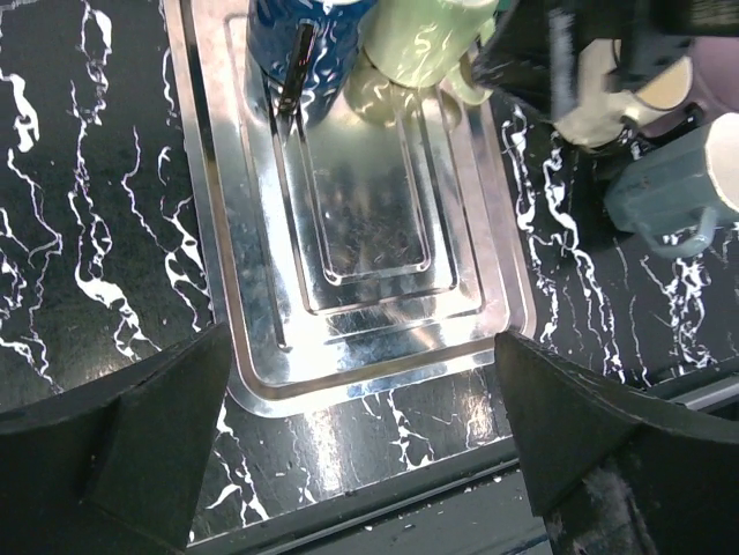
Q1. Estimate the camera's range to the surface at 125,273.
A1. 30.0 centimeters

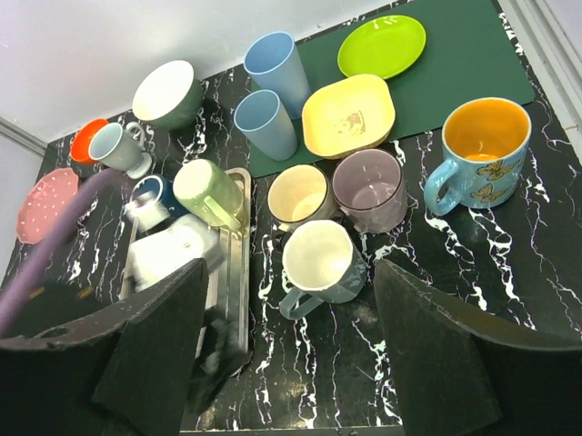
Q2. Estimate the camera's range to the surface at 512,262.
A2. 41.8 centimeters

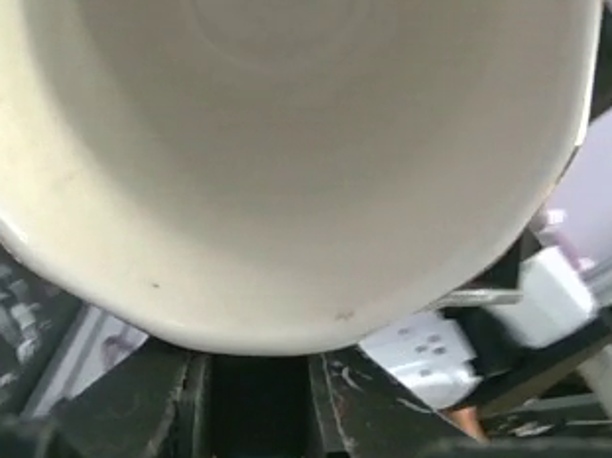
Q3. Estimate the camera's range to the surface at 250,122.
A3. 12.2 centimeters

